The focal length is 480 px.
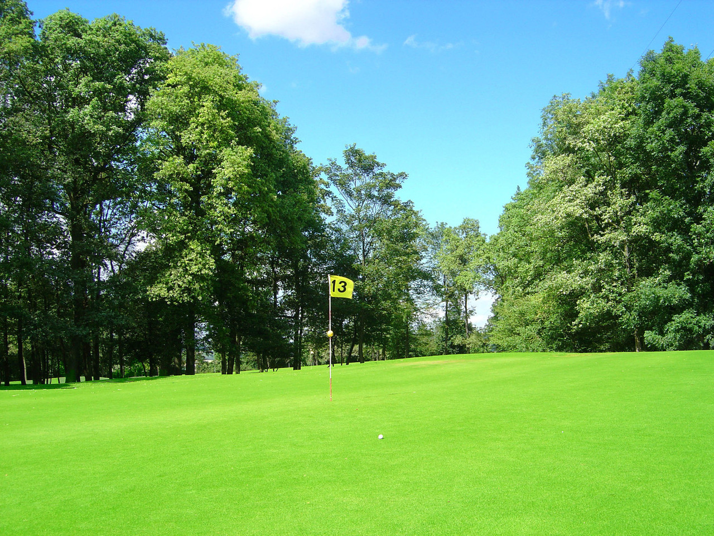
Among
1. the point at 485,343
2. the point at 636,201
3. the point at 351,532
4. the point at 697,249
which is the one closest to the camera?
the point at 351,532

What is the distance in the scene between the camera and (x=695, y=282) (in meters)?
25.5

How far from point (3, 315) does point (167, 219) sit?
392 inches

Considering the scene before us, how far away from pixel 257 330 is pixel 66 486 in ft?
105

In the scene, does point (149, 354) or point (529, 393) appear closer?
point (529, 393)

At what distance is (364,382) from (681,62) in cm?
2433

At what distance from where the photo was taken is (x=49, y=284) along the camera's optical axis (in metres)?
28.2

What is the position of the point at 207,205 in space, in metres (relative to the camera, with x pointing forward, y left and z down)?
(28.11, 8.77, -3.69)

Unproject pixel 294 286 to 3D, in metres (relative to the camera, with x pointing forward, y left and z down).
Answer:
(43.81, 5.70, 1.66)

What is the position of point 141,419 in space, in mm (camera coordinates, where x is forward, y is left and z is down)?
(10844, 4874, 3433)

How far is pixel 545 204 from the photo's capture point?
31.9 metres

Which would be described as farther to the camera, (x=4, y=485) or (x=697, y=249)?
(x=697, y=249)

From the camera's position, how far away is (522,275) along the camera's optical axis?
3497cm

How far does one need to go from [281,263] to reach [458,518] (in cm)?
3914

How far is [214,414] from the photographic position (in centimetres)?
1117

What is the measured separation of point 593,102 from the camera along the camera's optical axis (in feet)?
103

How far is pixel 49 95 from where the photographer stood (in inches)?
1070

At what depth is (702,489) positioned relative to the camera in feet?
16.7

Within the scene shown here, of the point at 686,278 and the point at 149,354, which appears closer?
the point at 686,278

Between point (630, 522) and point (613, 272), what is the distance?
27.5 m

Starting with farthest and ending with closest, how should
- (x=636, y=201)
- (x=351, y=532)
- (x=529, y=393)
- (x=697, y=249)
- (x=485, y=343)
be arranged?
(x=485, y=343)
(x=636, y=201)
(x=697, y=249)
(x=529, y=393)
(x=351, y=532)

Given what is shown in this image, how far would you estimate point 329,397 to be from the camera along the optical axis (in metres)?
13.6

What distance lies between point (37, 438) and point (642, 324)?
29.4m
